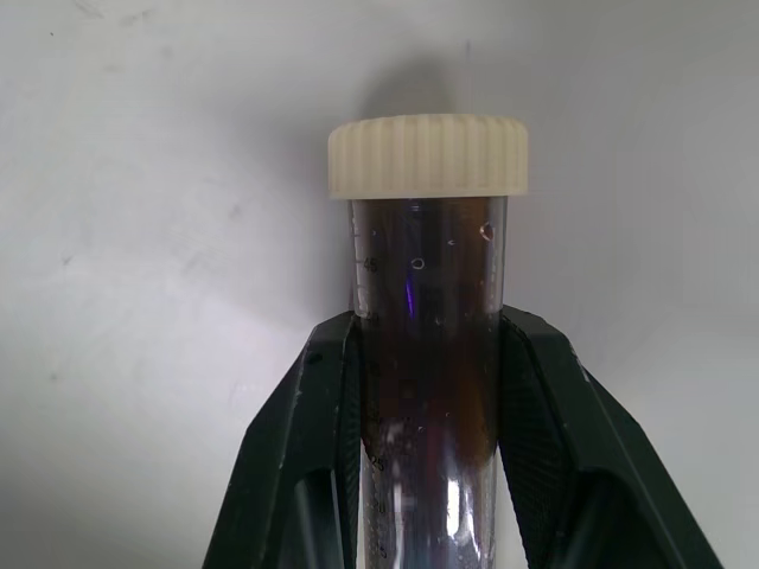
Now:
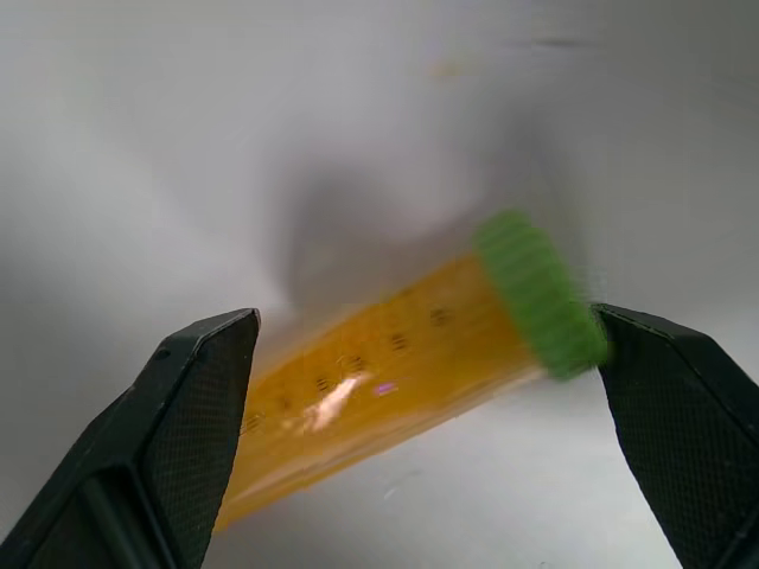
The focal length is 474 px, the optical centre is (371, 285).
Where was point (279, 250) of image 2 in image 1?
out of view
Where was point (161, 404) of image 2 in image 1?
on the gripper
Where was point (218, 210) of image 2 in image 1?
out of view
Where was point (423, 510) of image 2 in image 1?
out of view
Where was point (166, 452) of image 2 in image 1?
on the gripper
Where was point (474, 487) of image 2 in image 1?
out of view
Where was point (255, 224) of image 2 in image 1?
out of view
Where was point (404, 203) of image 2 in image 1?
out of view
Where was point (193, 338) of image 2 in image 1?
on the gripper
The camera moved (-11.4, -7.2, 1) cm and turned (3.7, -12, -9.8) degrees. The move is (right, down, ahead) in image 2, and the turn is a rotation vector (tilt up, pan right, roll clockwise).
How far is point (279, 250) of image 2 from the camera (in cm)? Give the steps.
Same point in image 1: out of view, so can't triangulate
Depth ≈ 11.8 cm
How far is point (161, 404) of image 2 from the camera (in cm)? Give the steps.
Same point in image 1: it moves with the camera, so can't triangulate
Depth ≈ 6.2 cm
